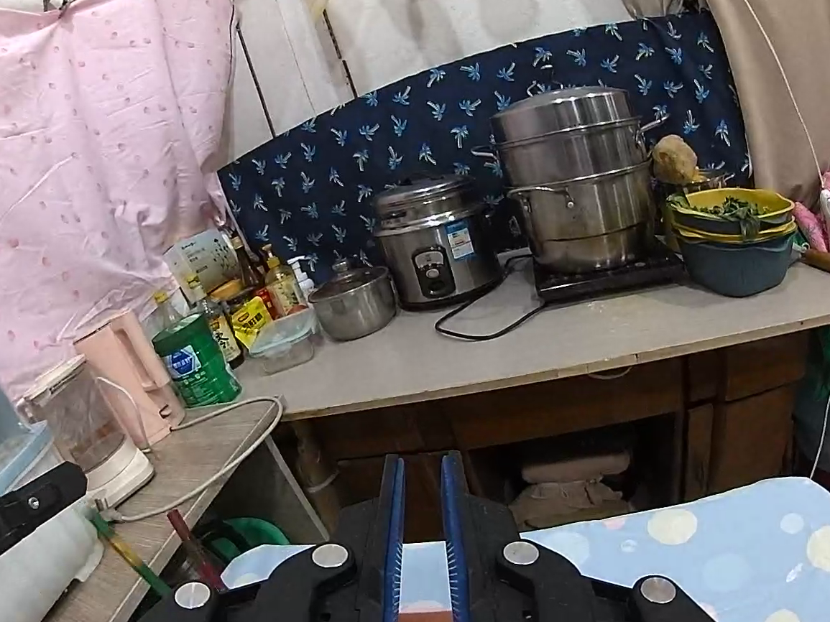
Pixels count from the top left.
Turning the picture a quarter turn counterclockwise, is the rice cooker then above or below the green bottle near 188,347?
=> above
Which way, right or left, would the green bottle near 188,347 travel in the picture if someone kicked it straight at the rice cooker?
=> right
